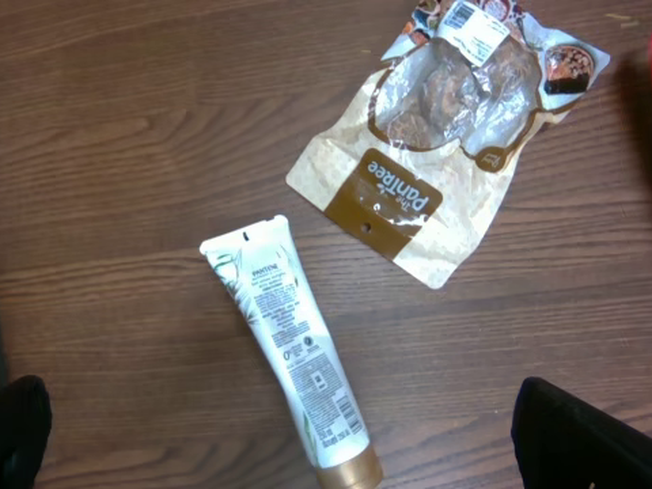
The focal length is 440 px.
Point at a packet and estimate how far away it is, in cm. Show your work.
Location: (404, 171)
Edge pixels: (378, 72), (514, 169)
Size in pixels = sqrt((514 - 378)^2 + (169 - 72)^2) = 167 px
True size ≈ 13.7 cm
Depth = focal length * true size / size in pixels = 440 * 13.7 / 167 = 36.1 cm
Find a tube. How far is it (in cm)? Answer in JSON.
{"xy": [253, 258], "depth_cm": 34.5}
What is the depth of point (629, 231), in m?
0.351
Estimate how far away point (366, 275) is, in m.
0.366
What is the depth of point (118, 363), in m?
0.377
